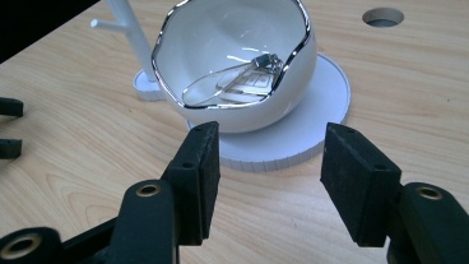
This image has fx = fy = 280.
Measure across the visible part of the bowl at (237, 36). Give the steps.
Physical size ≈ 13.4 cm
Edges: (152, 57), (316, 57)
Size in pixels = 316 - 152 = 164 px
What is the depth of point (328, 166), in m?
0.100
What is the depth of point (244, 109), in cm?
19.9
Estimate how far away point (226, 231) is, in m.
0.215
